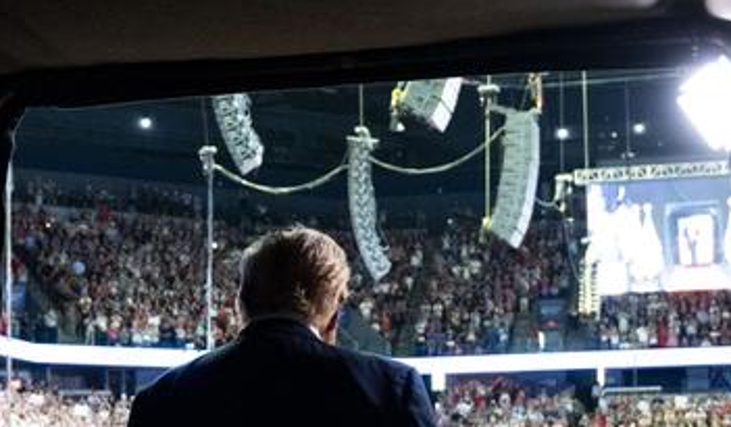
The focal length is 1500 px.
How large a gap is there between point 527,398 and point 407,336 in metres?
2.35

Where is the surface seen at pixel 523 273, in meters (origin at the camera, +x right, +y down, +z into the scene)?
(2.88, 1.12, 27.91)

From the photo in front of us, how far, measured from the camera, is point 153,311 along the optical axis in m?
25.1

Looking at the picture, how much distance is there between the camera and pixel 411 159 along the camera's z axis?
2926 centimetres

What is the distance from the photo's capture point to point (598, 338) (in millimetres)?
26153

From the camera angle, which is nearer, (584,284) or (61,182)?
(584,284)

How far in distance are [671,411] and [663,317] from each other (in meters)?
2.35

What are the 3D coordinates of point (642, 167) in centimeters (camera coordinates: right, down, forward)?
(301, -49, 1690)

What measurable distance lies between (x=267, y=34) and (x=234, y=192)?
78.9 feet

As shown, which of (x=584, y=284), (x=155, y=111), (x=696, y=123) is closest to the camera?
(x=696, y=123)

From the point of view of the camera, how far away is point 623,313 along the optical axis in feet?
87.5

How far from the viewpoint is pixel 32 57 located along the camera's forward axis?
3.44 meters

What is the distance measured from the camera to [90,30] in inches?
129

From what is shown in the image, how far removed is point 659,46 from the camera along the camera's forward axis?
3.43m

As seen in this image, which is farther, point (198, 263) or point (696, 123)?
point (198, 263)

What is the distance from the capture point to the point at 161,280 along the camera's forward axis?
25.6m

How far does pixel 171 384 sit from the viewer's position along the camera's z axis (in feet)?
7.35

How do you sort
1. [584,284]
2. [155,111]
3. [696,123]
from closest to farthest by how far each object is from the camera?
1. [696,123]
2. [584,284]
3. [155,111]

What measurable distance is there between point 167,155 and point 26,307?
539 centimetres

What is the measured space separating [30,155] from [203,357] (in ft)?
79.6

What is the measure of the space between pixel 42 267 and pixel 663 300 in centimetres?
1087

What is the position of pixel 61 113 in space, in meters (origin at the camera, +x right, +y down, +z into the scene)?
(-4.94, -1.64, 24.11)
